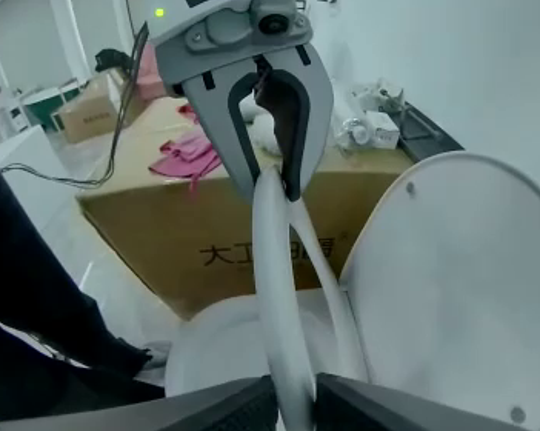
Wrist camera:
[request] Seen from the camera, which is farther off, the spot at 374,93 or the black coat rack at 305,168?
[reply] I'd need a view that shows the black coat rack, and this one doesn't.
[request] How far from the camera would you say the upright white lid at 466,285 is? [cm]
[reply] approx. 19.0 cm
